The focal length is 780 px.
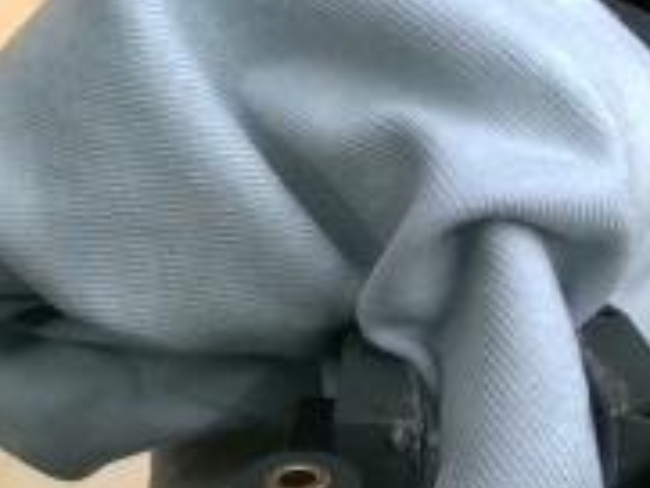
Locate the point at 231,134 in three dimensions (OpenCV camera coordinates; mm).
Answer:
(-11, -13, 95)

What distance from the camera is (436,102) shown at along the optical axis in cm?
9.1

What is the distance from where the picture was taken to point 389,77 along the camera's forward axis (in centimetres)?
9.2

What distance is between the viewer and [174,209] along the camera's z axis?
0.10 meters

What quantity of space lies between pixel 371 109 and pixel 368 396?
0.03 m

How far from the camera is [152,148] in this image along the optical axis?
9.5 cm

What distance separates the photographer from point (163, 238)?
98mm

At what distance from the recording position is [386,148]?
0.297 feet

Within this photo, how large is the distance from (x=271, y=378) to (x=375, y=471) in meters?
0.05

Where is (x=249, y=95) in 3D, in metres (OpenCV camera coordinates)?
(-0.009, -0.018, 0.096)

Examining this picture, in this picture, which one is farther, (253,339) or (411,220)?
(253,339)

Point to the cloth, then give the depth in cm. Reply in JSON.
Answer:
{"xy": [371, 202], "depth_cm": 9.4}

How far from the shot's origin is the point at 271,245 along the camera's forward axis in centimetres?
9.6

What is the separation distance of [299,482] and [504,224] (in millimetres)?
36

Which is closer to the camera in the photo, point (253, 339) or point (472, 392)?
point (472, 392)

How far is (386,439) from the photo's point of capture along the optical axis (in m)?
0.08
